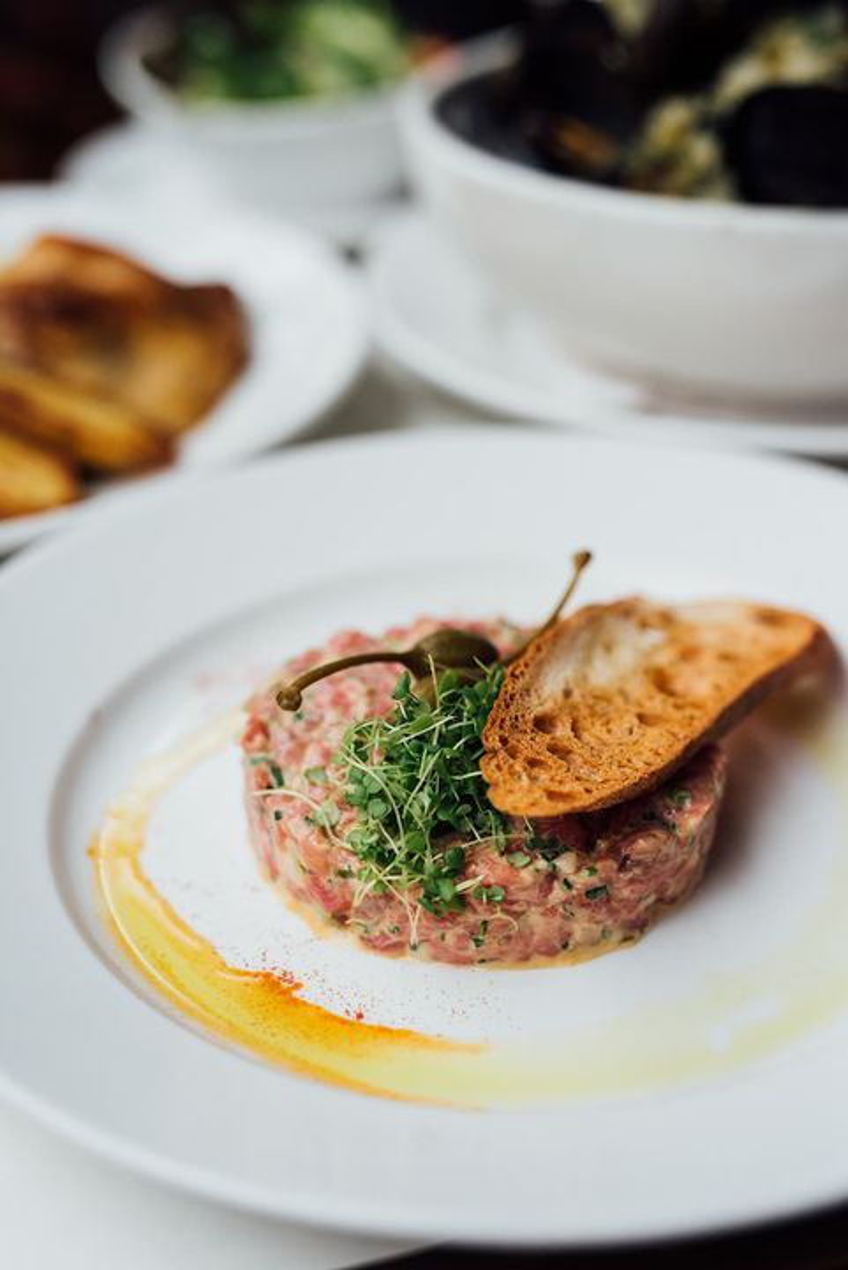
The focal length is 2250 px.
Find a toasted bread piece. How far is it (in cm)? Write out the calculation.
Location: (632, 697)
Edge pixels: (480, 768), (811, 620)
Size in the image = sqrt((811 - 480)^2 + (768 - 620)^2) = 363 px
True size ≈ 7.7 cm
Depth = focal length * true size / size in the image = 2250 * 7.7 / 363 = 47.7 cm
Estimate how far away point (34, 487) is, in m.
0.587
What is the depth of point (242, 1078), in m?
0.398
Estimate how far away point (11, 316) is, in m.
0.646
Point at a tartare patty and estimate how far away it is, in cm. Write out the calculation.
Location: (499, 877)
Edge pixels: (245, 771), (686, 895)
Size in the image = sqrt((686 - 245)^2 + (895 - 771)^2) = 458 px
True size ≈ 9.1 cm
Depth = focal length * true size / size in the image = 2250 * 9.1 / 458 = 44.7 cm
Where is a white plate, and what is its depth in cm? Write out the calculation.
Location: (193, 184)
Edge pixels: (69, 152), (394, 216)
Size in the image = sqrt((394 - 69)^2 + (216 - 152)^2) = 331 px
True size ≈ 13.6 cm
Depth = focal length * true size / size in the image = 2250 * 13.6 / 331 = 92.4 cm
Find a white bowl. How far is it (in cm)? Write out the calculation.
Location: (263, 133)
Edge pixels: (101, 69), (397, 186)
Size in the image = sqrt((397 - 101)^2 + (186 - 69)^2) = 318 px
True size ≈ 12.0 cm
Depth = focal length * true size / size in the image = 2250 * 12.0 / 318 = 84.9 cm
